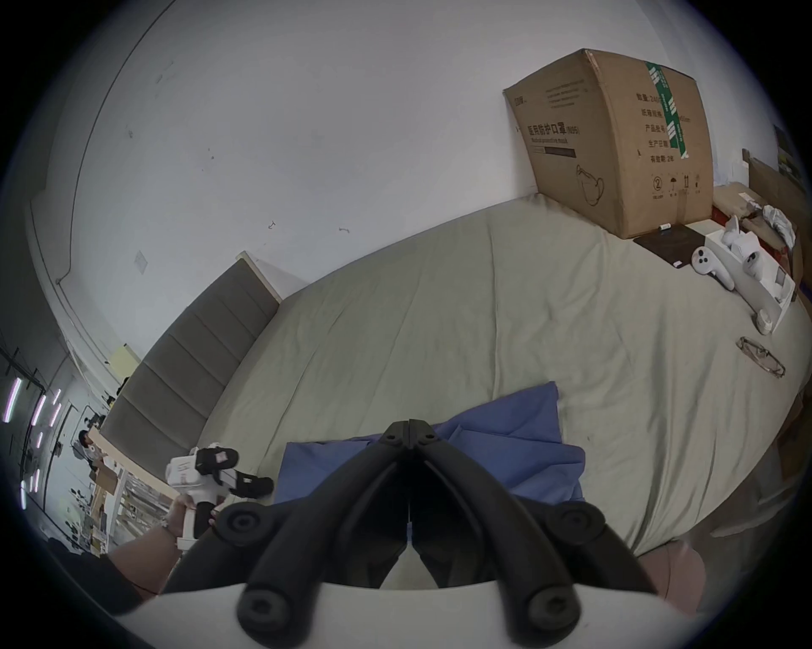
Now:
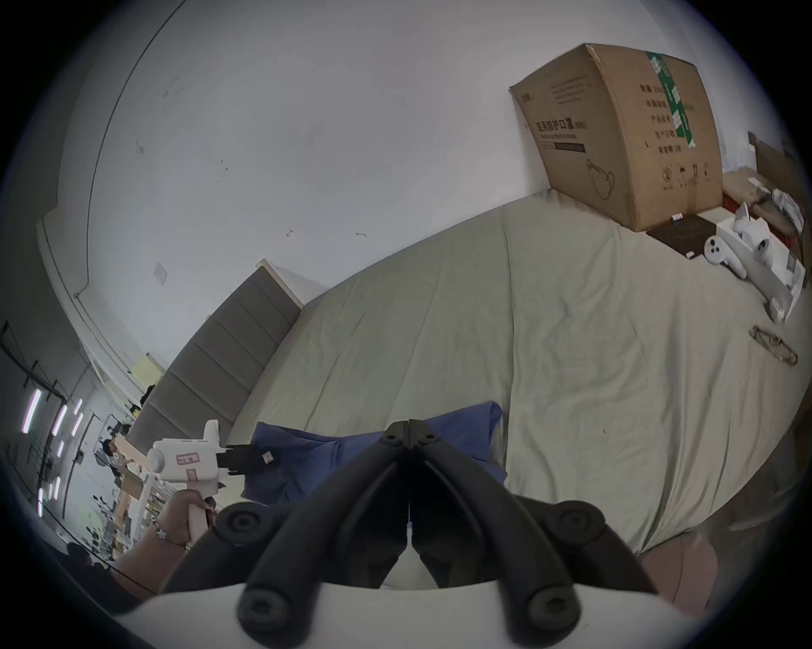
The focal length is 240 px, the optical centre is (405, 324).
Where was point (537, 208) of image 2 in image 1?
[523, 212]
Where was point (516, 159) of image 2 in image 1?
[505, 162]
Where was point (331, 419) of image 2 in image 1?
[305, 419]
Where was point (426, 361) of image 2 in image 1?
[404, 361]
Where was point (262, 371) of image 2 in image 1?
[238, 366]
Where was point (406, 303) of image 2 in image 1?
[386, 301]
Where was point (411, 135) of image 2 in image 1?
[401, 132]
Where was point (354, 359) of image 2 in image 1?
[331, 357]
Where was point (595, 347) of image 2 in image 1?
[580, 353]
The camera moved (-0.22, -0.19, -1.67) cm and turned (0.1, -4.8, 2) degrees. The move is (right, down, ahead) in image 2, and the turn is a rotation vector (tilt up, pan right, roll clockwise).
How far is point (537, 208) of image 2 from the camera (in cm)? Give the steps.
Same point in image 1: (523, 212)
Lens distortion: too large to triangulate
Depth ~ 75.3 cm
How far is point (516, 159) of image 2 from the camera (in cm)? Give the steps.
Same point in image 1: (505, 162)
Lens distortion: too large to triangulate
Depth ~ 81.8 cm
